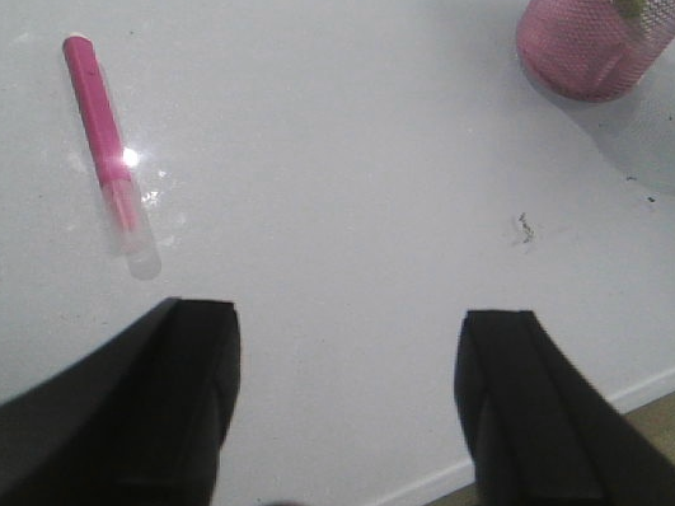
Q: Distance to point (x=87, y=285) exceeds distance to point (x=468, y=435) by how much? (Unit: millimetres) No need to be exact.
A: about 205 millimetres
Q: How far off is point (x=221, y=3) from whoever took this picture? (Unit: millimetres) No need to be exact.
A: about 372 millimetres
Q: Distance, point (x=299, y=37) to point (x=304, y=275)? (Unit: millimetres) No need to be exact.
A: about 149 millimetres
Q: Range to point (x=137, y=455)? (Unit: millimetres) No need to be exact.
A: about 83 millimetres
